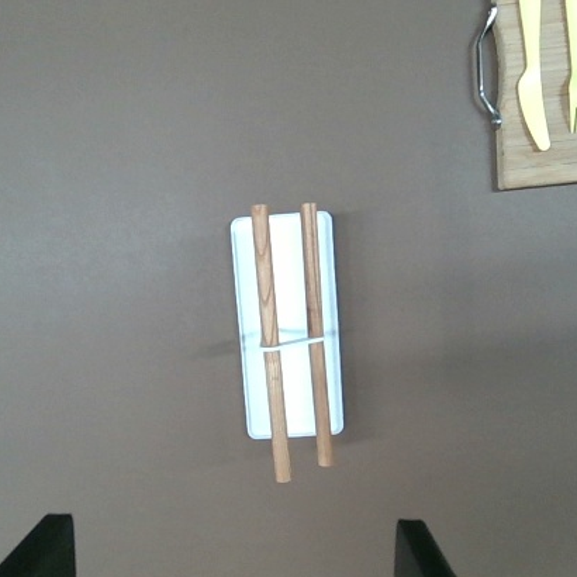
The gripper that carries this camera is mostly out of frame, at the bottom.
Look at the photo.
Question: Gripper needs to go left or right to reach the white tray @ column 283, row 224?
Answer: right

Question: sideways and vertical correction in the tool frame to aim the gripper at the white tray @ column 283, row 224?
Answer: right: 0.9 in and up: 5.9 in

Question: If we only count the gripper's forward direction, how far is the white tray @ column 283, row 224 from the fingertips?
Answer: around 16.4 in

